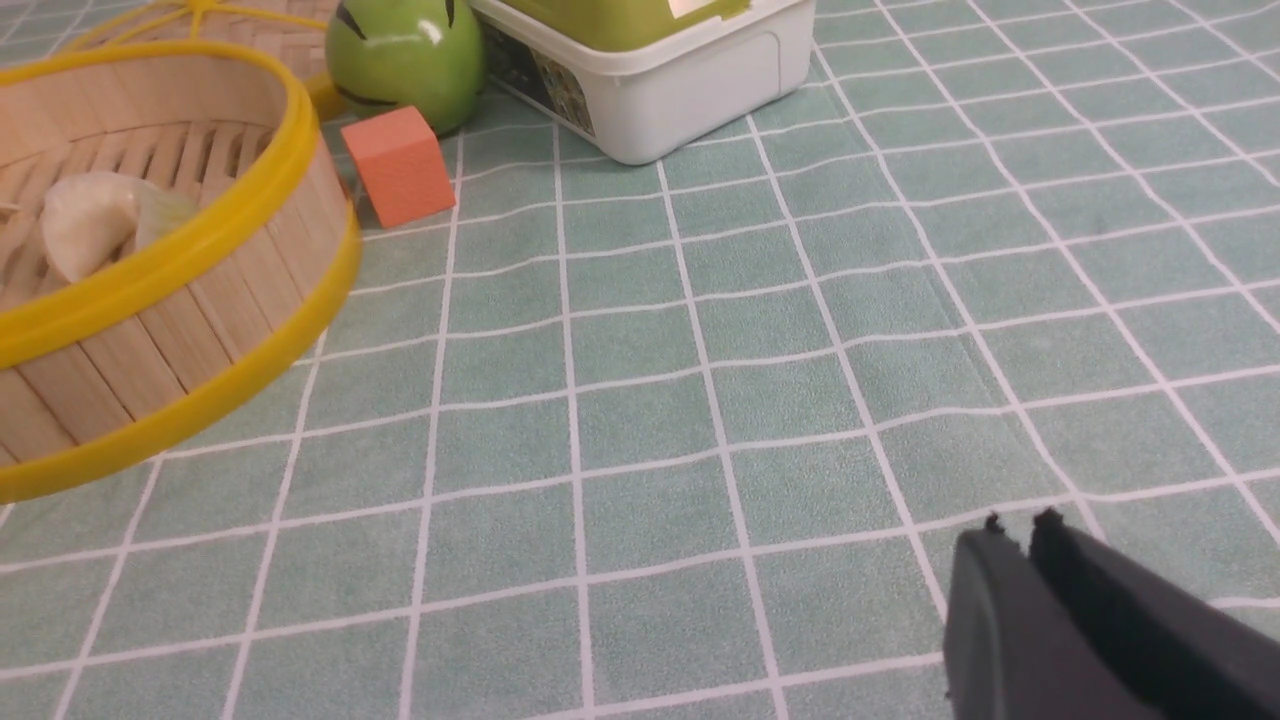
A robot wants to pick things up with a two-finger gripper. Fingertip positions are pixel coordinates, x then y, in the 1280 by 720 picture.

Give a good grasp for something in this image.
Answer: [[433, 208], [445, 153]]

